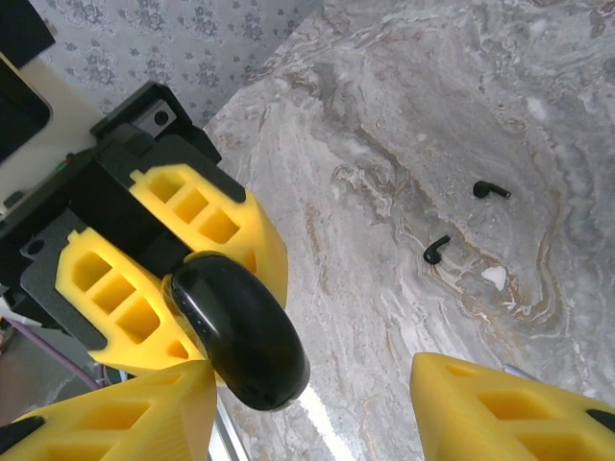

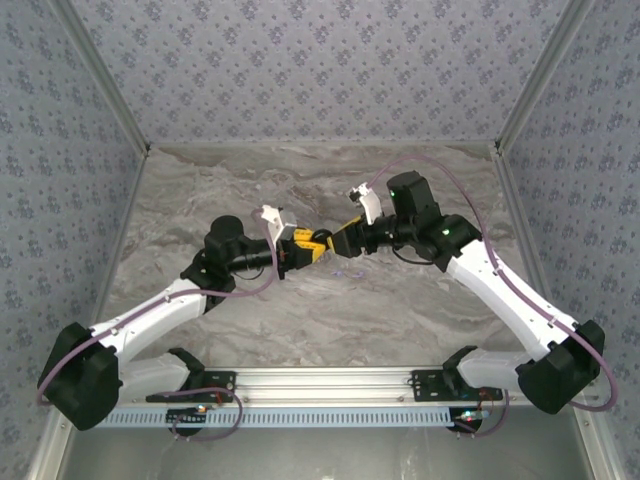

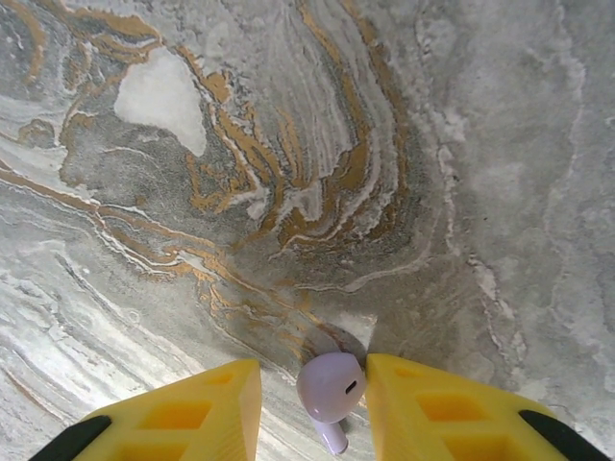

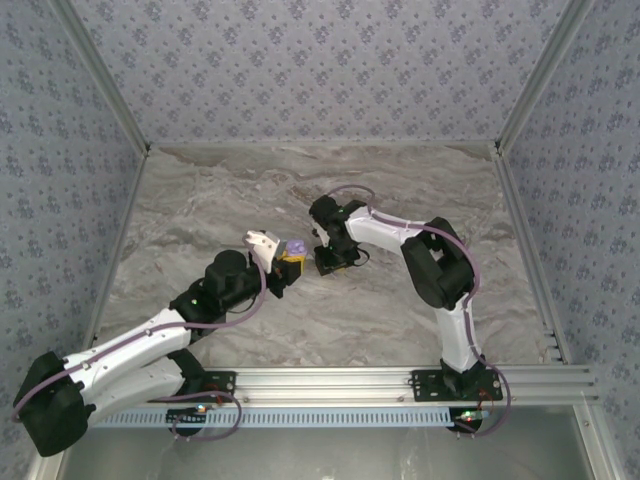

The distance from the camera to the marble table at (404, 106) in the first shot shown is 46 centimetres.
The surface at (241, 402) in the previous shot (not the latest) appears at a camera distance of 7 centimetres.
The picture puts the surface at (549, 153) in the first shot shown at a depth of 35 centimetres.
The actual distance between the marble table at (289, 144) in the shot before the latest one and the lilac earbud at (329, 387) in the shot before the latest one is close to 6 centimetres.
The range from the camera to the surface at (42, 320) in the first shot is 15 centimetres.
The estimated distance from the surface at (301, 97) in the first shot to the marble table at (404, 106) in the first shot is 17 centimetres.
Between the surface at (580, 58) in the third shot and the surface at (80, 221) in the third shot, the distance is 11 centimetres.
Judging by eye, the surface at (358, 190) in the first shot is 44 centimetres from the camera.
